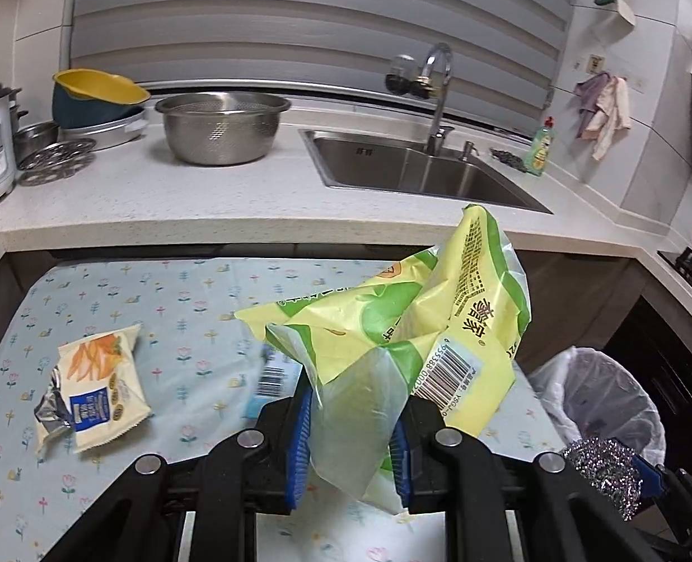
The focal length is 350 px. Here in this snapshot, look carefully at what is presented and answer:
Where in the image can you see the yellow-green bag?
(403, 335)

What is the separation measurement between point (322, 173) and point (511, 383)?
21.83 inches

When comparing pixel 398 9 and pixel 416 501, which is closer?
pixel 416 501

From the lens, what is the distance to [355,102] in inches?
37.94

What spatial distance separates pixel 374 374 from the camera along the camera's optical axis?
8.7cm

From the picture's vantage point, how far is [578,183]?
3.285ft

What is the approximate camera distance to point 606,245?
70.5cm

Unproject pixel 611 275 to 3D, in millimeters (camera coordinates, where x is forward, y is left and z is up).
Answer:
(827, -814, 20)

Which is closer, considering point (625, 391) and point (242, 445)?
point (242, 445)

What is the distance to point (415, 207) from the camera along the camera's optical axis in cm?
57.4

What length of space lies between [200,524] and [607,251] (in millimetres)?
990

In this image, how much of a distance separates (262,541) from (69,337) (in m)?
0.323

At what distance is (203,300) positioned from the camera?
1.345ft

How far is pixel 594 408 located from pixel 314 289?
20.76 inches

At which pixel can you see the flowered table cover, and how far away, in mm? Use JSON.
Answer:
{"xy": [168, 301], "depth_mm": 398}

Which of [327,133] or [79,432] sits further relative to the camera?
[327,133]

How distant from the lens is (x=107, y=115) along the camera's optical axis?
57.2cm

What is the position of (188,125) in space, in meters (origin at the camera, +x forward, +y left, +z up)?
(0.520, 0.279, 0.276)

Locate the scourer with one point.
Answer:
(602, 472)

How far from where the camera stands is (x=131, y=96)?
68.4 centimetres
